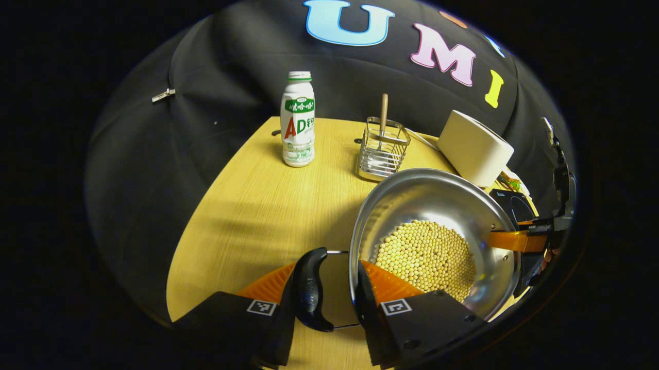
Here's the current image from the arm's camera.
Operator: Do you think point (323, 111) or point (416, 215) is closer to the camera?
Robot: Point (416, 215)
Operator: How far from the camera would you say point (353, 191) is?
Robot: 28.0 cm
Operator: closer one? point (398, 269) / point (276, 224)
Robot: Point (398, 269)
Operator: Looking at this photo, is point (217, 121) or point (239, 197) farther from where the picture was taken?
Robot: Point (217, 121)
Operator: What is the distance between point (323, 111) and point (416, 215), measured point to point?
Robot: 52.7 cm
